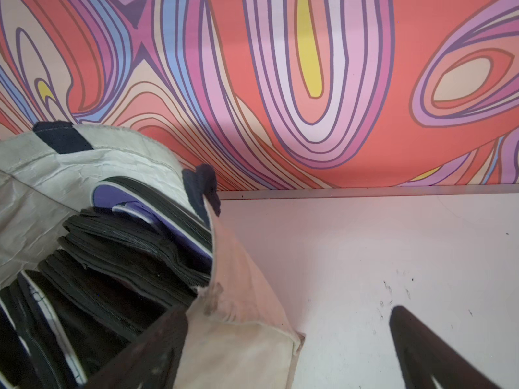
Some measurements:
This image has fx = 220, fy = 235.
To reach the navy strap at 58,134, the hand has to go left.
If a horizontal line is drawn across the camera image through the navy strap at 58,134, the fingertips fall below it.
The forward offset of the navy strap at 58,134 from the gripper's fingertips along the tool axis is 6.0 in.
